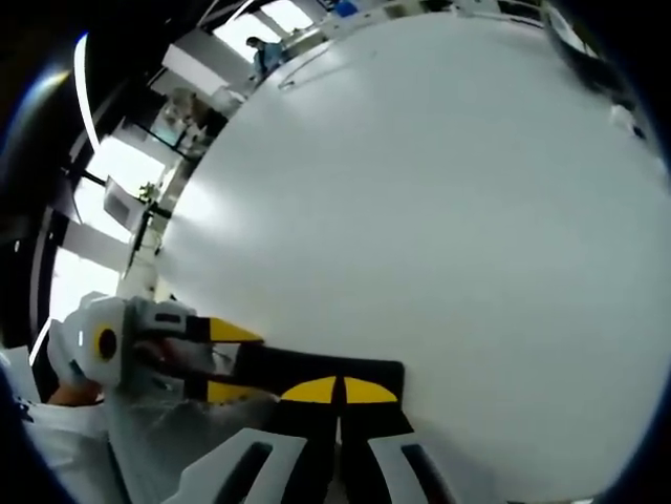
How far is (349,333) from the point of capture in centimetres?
14.6

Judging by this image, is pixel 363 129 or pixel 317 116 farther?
pixel 317 116

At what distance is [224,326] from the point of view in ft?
0.535

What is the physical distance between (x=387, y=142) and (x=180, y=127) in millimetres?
2134

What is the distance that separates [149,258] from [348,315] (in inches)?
144.43

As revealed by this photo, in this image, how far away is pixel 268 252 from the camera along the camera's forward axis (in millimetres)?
220

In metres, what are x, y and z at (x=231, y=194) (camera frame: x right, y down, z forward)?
(-0.185, -0.131, 0.337)

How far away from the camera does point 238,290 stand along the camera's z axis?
0.230 metres

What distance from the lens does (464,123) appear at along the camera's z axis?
0.471 feet

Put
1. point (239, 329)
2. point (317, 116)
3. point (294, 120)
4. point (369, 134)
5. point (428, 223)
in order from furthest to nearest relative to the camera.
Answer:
point (294, 120)
point (317, 116)
point (369, 134)
point (239, 329)
point (428, 223)

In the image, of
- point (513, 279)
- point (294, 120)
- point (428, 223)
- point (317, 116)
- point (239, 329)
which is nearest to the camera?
point (513, 279)

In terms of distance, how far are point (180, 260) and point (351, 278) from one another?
42.5cm

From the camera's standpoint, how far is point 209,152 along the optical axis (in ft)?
2.185

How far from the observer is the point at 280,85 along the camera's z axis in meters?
0.509

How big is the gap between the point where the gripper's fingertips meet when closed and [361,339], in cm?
1.6

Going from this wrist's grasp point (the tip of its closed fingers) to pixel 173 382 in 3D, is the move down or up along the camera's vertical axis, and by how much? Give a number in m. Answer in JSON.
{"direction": "down", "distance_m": 0.038}

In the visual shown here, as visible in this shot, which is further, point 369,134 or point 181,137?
point 181,137

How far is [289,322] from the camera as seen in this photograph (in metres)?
0.176

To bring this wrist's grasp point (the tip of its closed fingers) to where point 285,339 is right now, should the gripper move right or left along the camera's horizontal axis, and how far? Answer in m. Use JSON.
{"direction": "left", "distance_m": 0.054}

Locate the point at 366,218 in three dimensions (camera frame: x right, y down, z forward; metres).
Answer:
(0.022, -0.040, 0.168)

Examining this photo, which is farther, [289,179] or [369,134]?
[289,179]

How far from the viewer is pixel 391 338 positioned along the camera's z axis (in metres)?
0.129

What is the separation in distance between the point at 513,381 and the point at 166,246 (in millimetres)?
808

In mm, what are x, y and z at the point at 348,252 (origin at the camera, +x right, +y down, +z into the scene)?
(8, -14, 167)

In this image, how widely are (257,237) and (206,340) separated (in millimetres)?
131

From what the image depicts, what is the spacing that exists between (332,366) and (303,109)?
1.311 ft

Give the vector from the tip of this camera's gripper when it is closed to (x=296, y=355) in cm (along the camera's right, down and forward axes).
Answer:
(-4.1, 0.5, 1.9)
